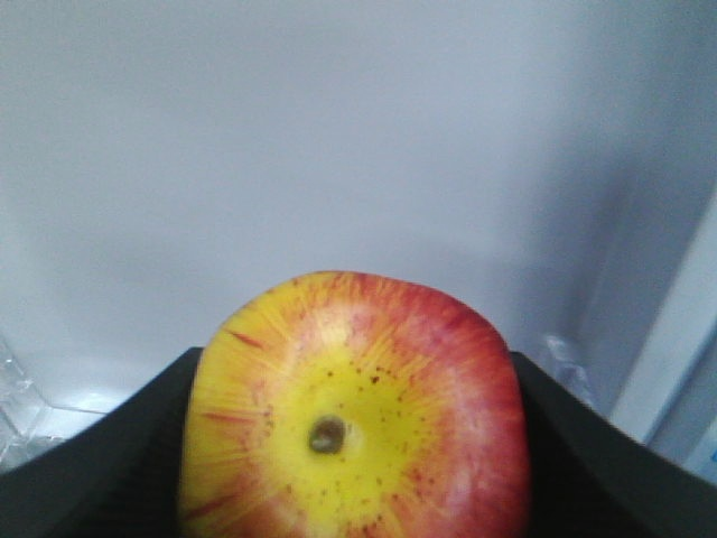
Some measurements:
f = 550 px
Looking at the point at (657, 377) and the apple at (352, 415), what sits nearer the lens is the apple at (352, 415).
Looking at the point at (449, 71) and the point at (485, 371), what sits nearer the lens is the point at (485, 371).
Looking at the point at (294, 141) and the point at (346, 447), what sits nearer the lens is the point at (346, 447).
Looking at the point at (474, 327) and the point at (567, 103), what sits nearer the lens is the point at (474, 327).
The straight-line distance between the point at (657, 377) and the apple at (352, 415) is 22 centimetres.
